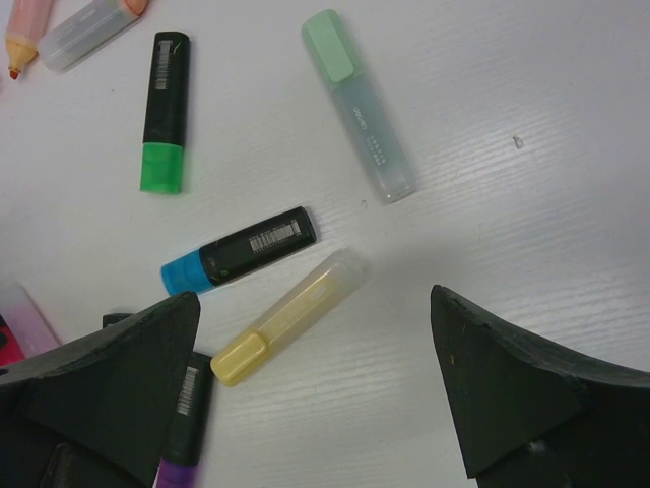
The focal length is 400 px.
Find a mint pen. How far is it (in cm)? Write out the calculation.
Pixel: (337, 58)
Opposite edges: (342, 114), (377, 97)
Span in the image = √((377 - 342)² + (114 - 97)²) = 39 px
Physical span ≈ 2.2 cm
Depth = focal length · physical span / span in the image = 400 · 2.2 / 39 = 22.6 cm
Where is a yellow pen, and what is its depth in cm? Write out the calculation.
Pixel: (341, 273)
Opposite edges: (219, 378), (360, 257)
Span in the image = √((360 - 219)² + (378 - 257)²) = 186 px
Physical span ≈ 11.8 cm
Depth = focal length · physical span / span in the image = 400 · 11.8 / 186 = 25.4 cm
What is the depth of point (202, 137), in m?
0.267
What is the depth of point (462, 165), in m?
0.229
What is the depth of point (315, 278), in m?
0.243
